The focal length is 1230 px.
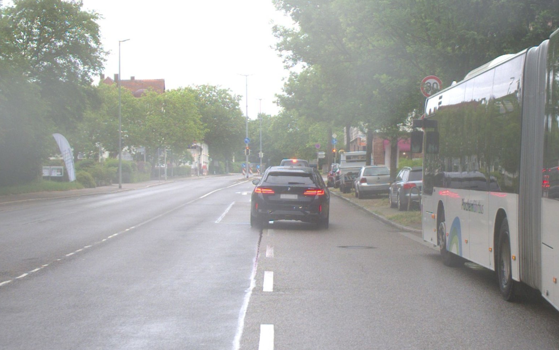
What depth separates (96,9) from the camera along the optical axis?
73.8 meters

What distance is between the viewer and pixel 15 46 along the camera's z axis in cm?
6493

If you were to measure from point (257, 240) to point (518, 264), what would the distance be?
10.9 meters

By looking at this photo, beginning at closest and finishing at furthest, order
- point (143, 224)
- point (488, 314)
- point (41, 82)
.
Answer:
point (488, 314), point (143, 224), point (41, 82)

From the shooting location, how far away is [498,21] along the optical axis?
29.1 metres

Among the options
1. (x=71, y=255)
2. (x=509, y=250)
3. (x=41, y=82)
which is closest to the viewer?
(x=509, y=250)

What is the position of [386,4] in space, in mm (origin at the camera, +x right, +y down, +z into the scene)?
(2887, -4575, 33288)

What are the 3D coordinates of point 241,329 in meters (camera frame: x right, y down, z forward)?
(-0.34, 1.38, 11.15)

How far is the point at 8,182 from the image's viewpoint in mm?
76408

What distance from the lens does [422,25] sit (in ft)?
116

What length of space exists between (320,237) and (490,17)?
6.96m

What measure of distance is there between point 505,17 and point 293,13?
18697 millimetres

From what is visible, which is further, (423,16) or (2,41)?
(2,41)

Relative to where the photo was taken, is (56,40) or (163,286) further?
(56,40)

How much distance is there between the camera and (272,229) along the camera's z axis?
1129 inches

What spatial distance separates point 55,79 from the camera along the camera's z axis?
2963 inches

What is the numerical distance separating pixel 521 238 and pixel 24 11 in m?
59.7

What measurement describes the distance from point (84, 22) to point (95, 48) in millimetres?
2380

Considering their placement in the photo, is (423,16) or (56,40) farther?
(56,40)

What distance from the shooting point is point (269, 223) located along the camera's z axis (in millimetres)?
29064

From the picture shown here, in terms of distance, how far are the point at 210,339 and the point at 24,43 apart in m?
57.9

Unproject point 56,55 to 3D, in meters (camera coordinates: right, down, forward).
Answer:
(-12.89, -6.82, 71.15)

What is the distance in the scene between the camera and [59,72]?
7047 cm
